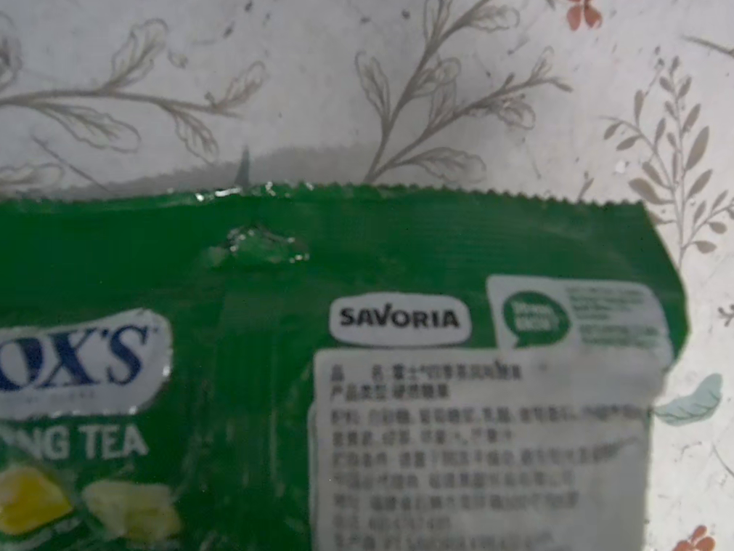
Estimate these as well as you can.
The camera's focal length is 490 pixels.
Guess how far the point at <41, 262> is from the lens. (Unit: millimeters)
89 millimeters
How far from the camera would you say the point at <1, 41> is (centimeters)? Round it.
9 centimeters
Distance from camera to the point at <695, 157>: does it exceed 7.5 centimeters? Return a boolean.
True
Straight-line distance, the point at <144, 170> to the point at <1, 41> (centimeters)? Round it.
3 centimeters
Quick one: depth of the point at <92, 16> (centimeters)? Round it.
9 centimeters
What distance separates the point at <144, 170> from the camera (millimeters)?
99 millimeters
